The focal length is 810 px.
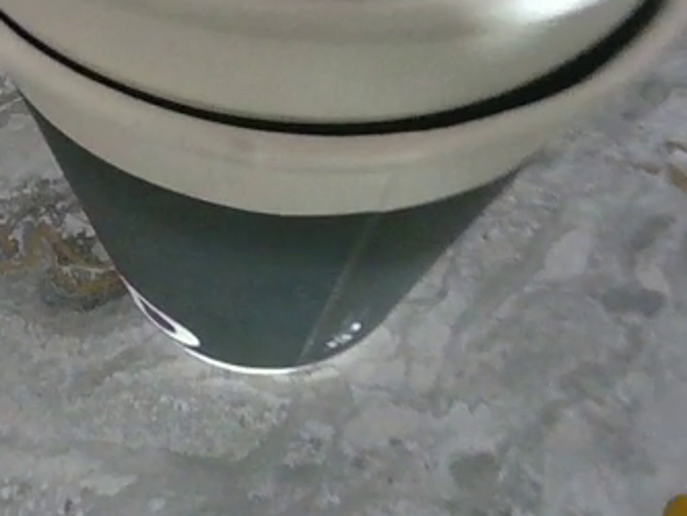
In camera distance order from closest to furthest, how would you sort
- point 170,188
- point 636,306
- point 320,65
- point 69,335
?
point 320,65
point 170,188
point 69,335
point 636,306

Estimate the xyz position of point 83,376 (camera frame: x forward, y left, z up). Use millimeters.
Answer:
(166, 55, -25)

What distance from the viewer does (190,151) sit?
0.07 meters

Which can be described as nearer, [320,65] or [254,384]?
[320,65]

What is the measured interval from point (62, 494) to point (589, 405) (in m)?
0.11

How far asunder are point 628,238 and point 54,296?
134 millimetres

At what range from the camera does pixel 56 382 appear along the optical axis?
165 millimetres

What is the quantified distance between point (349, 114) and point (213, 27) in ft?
0.05

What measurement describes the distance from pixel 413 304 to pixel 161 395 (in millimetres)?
59

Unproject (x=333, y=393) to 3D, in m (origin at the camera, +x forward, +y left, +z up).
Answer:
(0.173, 0.003, -0.029)

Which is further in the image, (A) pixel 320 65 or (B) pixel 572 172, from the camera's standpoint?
(B) pixel 572 172

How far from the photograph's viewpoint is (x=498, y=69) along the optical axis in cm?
6.7

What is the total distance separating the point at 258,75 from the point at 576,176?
0.16m

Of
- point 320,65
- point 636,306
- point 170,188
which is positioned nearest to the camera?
point 320,65

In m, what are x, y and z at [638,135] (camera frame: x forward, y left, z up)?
(0.213, -0.074, 0.031)

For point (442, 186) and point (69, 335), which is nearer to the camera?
point (442, 186)

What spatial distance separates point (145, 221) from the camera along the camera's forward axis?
97mm

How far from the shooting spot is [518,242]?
195 mm

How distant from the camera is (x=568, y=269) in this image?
7.63 inches

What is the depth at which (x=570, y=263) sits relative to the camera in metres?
0.19

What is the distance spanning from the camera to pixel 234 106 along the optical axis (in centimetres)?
6.6

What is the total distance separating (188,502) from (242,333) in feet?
0.15

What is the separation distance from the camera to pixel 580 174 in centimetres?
20.6
